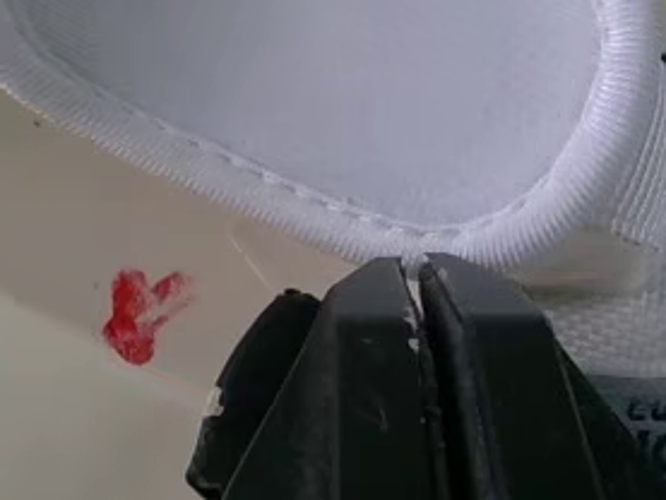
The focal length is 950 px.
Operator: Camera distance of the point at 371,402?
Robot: 0.068m
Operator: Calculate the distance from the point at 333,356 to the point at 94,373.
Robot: 0.054m
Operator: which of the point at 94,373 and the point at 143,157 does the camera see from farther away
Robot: the point at 94,373
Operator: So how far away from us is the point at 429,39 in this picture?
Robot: 0.102m
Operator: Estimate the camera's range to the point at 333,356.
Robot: 0.072m
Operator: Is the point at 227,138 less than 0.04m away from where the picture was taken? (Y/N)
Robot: N
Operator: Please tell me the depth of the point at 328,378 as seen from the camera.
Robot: 0.070m
